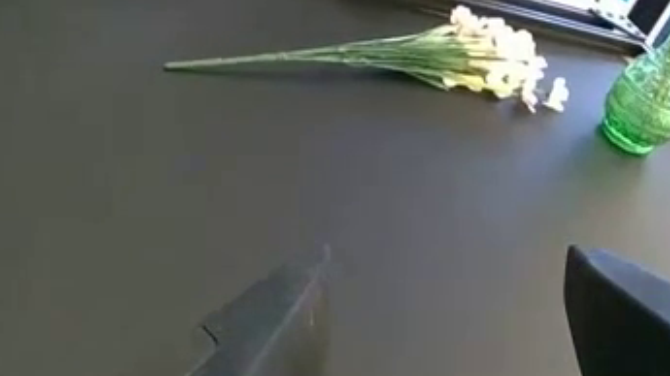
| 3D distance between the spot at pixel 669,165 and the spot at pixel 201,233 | 18 inches |
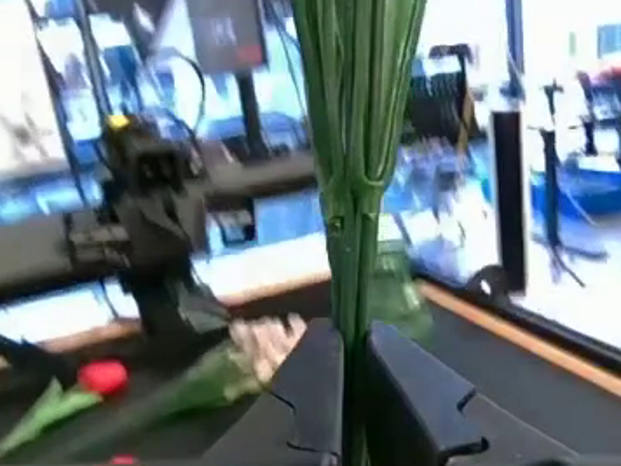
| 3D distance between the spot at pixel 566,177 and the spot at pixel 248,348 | 155 inches |
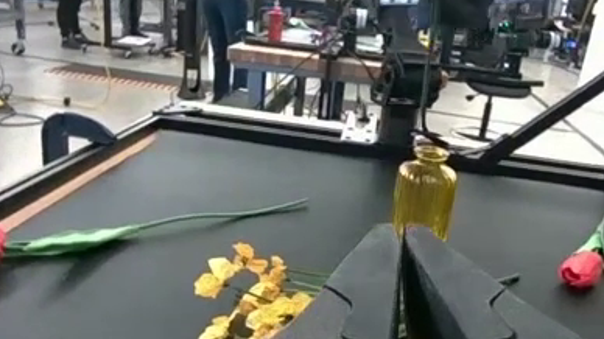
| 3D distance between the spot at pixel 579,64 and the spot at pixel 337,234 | 173 inches |
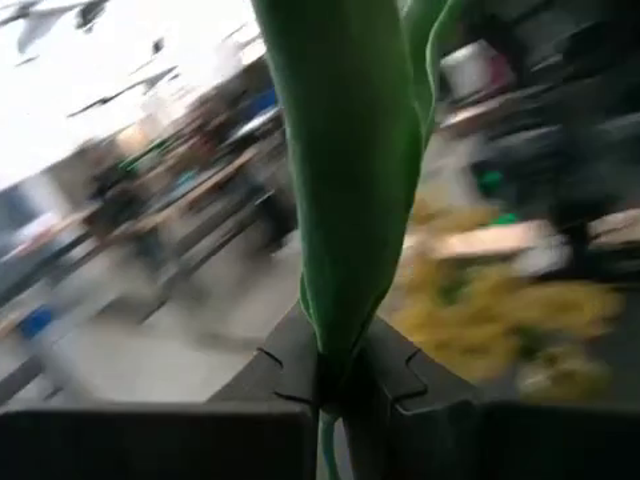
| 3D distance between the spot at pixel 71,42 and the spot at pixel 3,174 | 53 inches |
